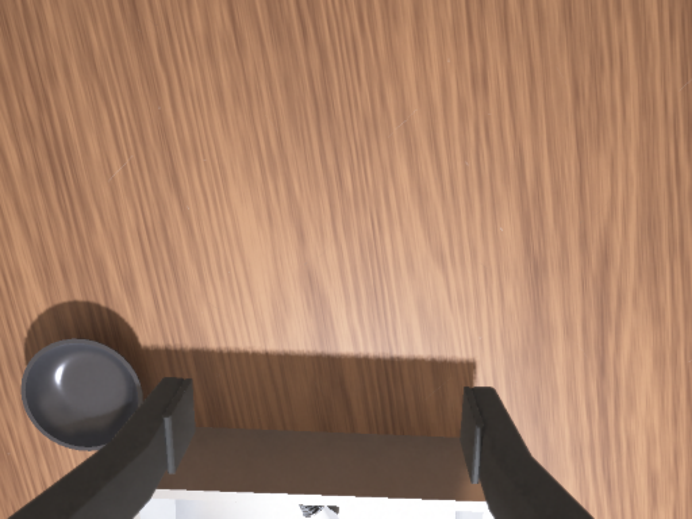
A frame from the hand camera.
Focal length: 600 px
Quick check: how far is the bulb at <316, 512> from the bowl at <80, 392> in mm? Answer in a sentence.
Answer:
Taking depth into account, the bulb at <316, 512> and the bowl at <80, 392> are 186 mm apart.
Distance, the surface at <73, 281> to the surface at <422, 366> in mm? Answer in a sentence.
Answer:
The distance separating the surface at <73, 281> and the surface at <422, 366> is roughly 247 mm.
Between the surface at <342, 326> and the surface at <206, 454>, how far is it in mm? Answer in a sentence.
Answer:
Measured point to point, the surface at <206, 454> and the surface at <342, 326> are 124 mm apart.
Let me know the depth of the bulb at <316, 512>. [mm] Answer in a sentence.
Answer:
From where the picture was taken, the bulb at <316, 512> is about 423 mm away.
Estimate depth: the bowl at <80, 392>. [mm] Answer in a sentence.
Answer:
The bowl at <80, 392> is at a depth of 425 mm.
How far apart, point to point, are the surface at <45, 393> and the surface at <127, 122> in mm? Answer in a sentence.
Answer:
In the real scene, the surface at <45, 393> and the surface at <127, 122> are separated by 196 mm, point to point.
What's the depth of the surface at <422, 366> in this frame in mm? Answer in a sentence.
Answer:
The depth of the surface at <422, 366> is 423 mm.
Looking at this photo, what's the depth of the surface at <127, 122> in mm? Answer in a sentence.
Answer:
The camera's distance to the surface at <127, 122> comes out to 387 mm.
